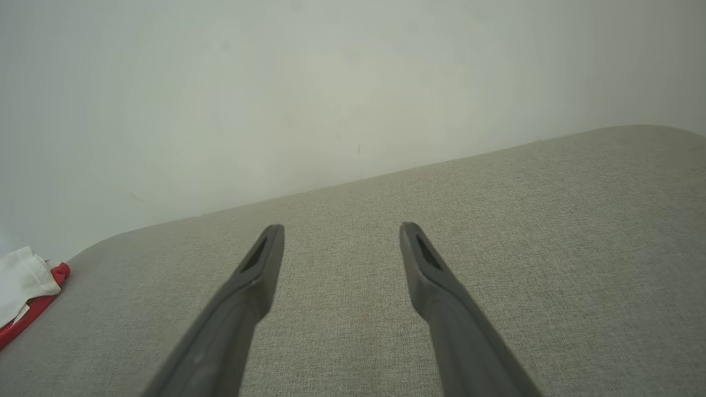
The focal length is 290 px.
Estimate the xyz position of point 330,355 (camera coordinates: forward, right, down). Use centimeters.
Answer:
(20.0, -1.6, 10.9)

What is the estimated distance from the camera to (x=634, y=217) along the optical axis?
23.0 centimetres

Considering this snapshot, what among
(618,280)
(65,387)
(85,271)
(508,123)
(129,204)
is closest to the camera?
(618,280)

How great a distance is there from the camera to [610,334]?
163 millimetres

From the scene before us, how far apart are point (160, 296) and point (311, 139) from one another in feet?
1.21

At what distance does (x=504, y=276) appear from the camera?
0.702ft

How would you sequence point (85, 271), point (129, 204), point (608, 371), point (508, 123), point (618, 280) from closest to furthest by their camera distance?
point (608, 371) → point (618, 280) → point (85, 271) → point (508, 123) → point (129, 204)

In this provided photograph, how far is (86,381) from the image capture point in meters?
0.24

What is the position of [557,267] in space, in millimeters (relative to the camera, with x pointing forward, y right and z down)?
(209, 150, 50)

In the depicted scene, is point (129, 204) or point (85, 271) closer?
point (85, 271)

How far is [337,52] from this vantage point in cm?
49.4

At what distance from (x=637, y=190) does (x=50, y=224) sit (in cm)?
119.2

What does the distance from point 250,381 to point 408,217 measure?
0.20m

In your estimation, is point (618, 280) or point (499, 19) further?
point (499, 19)

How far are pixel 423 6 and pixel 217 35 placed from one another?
350mm

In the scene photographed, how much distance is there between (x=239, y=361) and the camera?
6.8 cm

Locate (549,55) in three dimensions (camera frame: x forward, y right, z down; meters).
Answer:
(0.468, 0.322, -0.235)

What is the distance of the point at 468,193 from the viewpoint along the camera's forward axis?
31.7cm

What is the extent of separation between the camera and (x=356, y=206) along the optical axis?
14.12 inches

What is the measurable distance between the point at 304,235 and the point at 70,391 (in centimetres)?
24.8

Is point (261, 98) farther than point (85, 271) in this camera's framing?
Yes

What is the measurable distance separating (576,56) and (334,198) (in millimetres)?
461

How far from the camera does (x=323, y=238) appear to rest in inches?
12.37
